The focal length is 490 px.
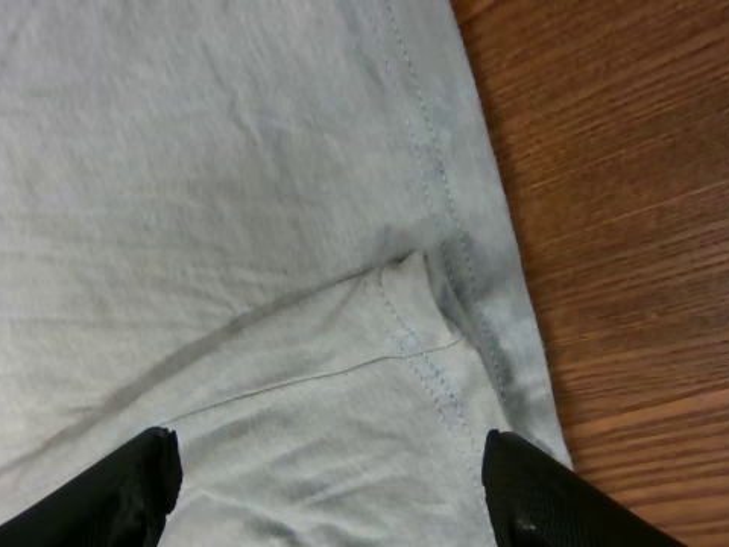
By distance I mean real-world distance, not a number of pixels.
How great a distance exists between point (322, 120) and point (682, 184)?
0.098 metres

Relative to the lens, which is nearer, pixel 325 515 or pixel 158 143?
pixel 158 143

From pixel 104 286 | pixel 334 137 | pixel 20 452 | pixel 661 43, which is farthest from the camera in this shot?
pixel 20 452

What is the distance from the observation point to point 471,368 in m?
0.158

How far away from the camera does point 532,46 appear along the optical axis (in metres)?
0.130

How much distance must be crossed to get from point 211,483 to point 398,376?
99mm

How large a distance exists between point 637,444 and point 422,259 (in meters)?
0.084

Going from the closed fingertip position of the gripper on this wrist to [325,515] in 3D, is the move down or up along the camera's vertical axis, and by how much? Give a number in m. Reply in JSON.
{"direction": "down", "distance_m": 0.059}

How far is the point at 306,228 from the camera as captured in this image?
160mm

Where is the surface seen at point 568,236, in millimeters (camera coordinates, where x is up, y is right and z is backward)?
(10, 56, -140)

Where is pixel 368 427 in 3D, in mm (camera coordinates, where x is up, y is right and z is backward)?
(-54, 1, -174)

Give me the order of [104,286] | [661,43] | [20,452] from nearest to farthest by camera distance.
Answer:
[661,43], [104,286], [20,452]

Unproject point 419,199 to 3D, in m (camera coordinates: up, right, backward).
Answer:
(0.022, 0.016, -0.148)

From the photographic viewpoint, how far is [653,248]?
13.6cm

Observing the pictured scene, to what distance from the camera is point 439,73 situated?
0.137 meters

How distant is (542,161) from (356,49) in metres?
0.061

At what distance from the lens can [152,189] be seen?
171 millimetres

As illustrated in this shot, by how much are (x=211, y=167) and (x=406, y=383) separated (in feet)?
0.320

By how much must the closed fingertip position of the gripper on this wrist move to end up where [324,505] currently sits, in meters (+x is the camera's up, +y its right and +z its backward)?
(-0.054, -0.009, -0.094)

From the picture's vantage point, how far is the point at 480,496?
170 millimetres

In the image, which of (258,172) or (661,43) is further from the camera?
(258,172)

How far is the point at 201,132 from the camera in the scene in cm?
16.0

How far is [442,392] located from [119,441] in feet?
0.481

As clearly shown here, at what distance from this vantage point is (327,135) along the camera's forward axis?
5.90 inches

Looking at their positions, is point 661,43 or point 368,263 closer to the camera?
point 661,43

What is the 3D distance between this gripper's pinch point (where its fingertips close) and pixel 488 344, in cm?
7.6

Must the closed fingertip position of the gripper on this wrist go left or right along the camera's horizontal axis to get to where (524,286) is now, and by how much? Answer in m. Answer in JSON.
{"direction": "right", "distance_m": 0.053}
